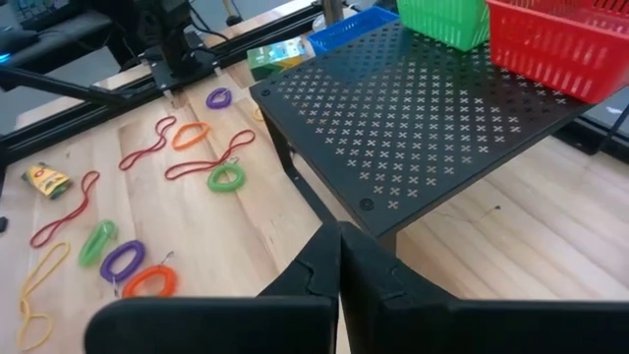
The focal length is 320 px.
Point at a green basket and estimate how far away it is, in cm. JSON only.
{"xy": [450, 20], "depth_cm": 28.9}
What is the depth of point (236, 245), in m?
0.372
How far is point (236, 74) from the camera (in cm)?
62.8
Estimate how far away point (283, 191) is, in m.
0.412
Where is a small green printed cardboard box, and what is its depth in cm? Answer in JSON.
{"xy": [276, 57], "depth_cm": 58.8}
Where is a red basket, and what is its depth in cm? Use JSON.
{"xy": [560, 38], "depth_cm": 21.4}
